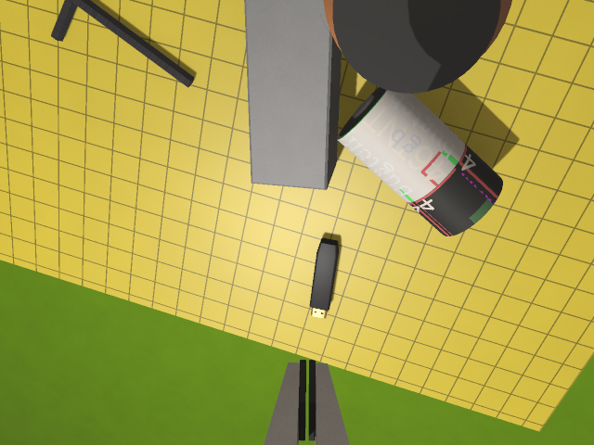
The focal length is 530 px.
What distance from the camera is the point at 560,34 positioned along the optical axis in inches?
7.91

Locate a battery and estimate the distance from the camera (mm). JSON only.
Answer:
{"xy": [421, 160], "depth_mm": 201}

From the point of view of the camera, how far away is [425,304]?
26.9 cm

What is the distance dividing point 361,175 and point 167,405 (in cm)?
116.4

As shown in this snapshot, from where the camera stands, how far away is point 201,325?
1.121m

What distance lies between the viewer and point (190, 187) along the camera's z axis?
26.5cm

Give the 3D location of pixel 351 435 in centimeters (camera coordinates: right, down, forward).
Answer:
(12.1, 47.3, 118.3)

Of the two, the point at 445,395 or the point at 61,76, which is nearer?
the point at 61,76

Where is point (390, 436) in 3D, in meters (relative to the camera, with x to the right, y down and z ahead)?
(0.203, 0.466, 1.160)

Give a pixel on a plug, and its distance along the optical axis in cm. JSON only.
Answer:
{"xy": [324, 277], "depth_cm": 26.6}

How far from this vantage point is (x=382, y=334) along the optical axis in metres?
0.283

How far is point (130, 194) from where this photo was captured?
10.77 inches

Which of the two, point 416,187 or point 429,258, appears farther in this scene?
point 429,258

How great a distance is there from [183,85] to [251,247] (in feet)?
0.283

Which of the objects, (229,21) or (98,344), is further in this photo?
(98,344)

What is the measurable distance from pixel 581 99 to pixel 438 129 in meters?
0.060

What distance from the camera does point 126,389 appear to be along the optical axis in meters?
1.264

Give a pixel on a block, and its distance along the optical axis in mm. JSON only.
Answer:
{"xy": [291, 93], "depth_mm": 200}

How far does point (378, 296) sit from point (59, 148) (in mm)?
178

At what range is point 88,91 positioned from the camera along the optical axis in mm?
251

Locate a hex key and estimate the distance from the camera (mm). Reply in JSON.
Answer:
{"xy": [121, 32], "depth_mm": 230}
